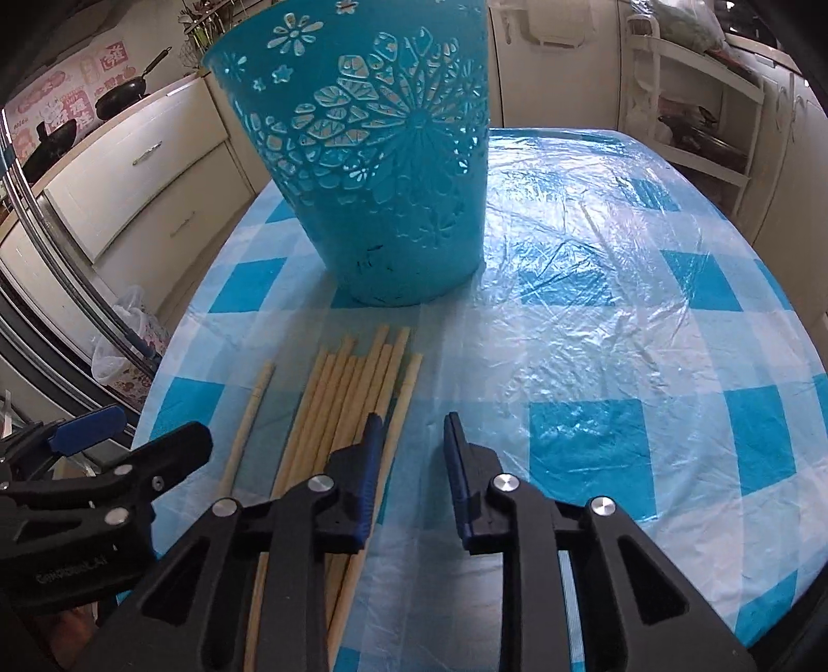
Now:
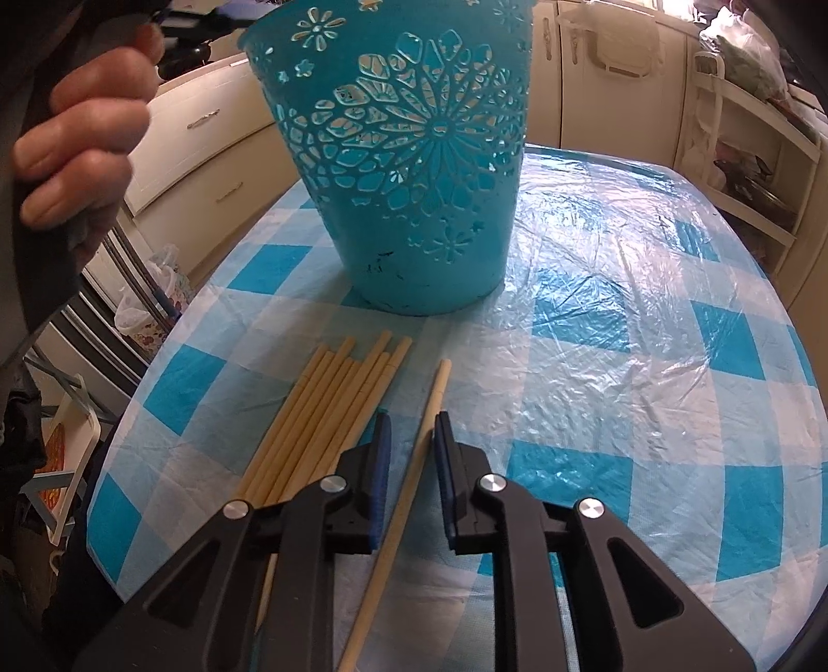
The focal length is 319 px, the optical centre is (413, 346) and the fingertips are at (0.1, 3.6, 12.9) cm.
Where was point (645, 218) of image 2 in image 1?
[603, 181]
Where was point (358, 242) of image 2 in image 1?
[346, 240]
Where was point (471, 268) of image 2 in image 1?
[456, 250]
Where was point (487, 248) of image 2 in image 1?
[468, 229]
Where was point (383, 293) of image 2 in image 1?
[373, 288]
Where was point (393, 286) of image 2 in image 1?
[383, 279]
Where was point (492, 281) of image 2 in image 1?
[476, 260]
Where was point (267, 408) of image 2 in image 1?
[280, 421]
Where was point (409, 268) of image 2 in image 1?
[399, 258]
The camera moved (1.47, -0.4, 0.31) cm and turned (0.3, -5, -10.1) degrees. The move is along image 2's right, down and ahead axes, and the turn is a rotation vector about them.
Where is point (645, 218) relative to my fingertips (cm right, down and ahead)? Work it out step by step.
Match in image 1: (603, 181)
Lens distortion: too large to triangulate
Depth by eye ≈ 20.3 cm
Right of the camera ≈ 19.9 cm
Down from the camera ≈ -11.0 cm
From the fingertips = (right, down, depth) - fingertips = (19.9, -11.0, 20.3) - (0.1, 3.6, 12.9) = (19.8, -14.6, 7.4) cm
Between the fingers? no
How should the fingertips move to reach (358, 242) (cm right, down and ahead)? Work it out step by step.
Match in image 1: (346, 240)
Lens distortion: small
Without the rotation = (346, 240) rotated by (-0.3, 5, 10.1) degrees = (394, 236)
Shift in x = 394 - 358 = 36 px
Pixels from centre = 394 - 413 = -19 px
Depth = (focal length × move right - pixels from centre × move ahead) / shift = (319 × 1.47 - (-19) × 0.31) / 36 = (468.93 - (-5.89)) / 36 = 474.82 / 36 = 13.2 cm
Right of the camera ≈ -2.4 cm
Down from the camera ≈ -4.5 cm
From the fingertips = (right, down, depth) - fingertips = (-2.4, -4.5, 13.2) - (0.1, 3.6, 12.9) = (-2.5, -8.1, 0.3) cm
Between the fingers? no
